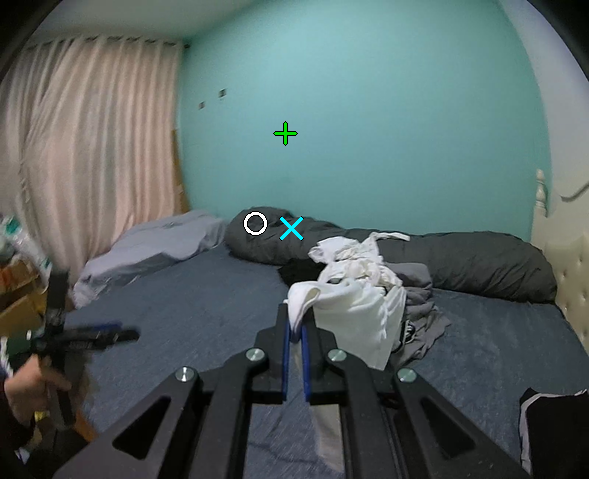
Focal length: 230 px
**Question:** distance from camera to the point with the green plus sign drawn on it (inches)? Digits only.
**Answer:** 51.0

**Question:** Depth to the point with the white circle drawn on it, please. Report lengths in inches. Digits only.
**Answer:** 48.6

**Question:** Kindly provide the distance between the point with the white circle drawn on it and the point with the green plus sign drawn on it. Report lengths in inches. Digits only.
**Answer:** 24.5

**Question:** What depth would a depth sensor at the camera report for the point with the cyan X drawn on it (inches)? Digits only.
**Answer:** 44.6

